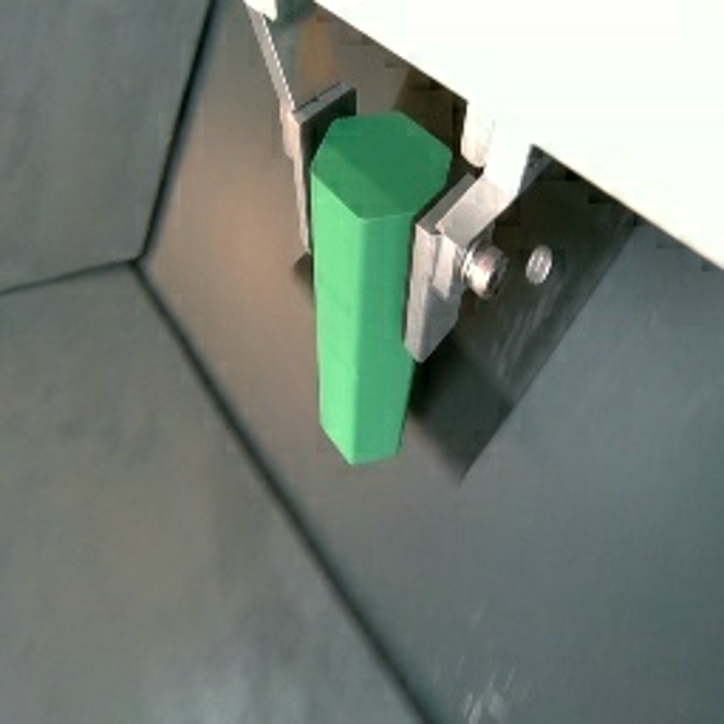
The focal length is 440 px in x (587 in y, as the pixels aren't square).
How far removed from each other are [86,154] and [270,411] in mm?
201

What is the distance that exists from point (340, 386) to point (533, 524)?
12.4 centimetres

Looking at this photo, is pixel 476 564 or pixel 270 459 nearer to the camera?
pixel 476 564

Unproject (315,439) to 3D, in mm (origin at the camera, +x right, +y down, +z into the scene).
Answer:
(-25, 38, 290)

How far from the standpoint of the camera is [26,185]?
0.333 metres

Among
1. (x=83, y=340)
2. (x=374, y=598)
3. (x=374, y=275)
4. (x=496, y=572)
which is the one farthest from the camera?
(x=83, y=340)

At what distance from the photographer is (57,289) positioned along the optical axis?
0.370m

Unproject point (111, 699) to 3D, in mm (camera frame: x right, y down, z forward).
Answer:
(-148, 155, 267)

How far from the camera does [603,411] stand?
197mm

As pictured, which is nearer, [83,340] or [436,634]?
[436,634]

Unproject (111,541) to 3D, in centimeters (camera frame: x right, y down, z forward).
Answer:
(-16.5, 9.2, 29.8)

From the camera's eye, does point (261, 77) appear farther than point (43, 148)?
No

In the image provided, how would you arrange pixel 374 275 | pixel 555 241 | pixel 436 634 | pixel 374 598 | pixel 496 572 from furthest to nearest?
pixel 374 598 → pixel 436 634 → pixel 496 572 → pixel 555 241 → pixel 374 275

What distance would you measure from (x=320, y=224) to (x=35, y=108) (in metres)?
0.304

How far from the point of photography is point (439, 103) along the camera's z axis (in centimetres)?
21.5

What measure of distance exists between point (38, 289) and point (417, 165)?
379 millimetres

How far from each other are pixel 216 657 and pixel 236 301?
0.578 feet

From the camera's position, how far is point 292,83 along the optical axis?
122mm

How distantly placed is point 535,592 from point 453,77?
0.683 feet

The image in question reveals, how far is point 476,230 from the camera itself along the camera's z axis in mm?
101

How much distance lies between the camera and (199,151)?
12.59 inches

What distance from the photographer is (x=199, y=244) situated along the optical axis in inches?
13.04

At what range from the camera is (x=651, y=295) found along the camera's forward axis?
0.183 meters
